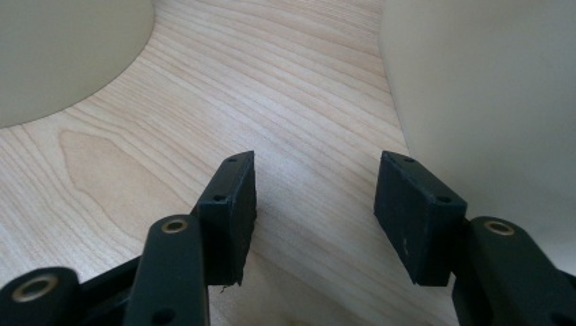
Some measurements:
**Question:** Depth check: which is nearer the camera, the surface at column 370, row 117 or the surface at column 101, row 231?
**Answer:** surface at column 101, row 231

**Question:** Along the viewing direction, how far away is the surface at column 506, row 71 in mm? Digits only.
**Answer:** 70

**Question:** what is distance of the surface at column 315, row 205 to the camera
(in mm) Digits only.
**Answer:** 111

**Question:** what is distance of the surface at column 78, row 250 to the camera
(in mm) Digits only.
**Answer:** 105

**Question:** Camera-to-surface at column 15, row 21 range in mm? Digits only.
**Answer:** 109

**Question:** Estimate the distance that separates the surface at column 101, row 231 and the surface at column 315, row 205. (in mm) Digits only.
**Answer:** 80

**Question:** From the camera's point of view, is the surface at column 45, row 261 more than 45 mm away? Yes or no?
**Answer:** Yes

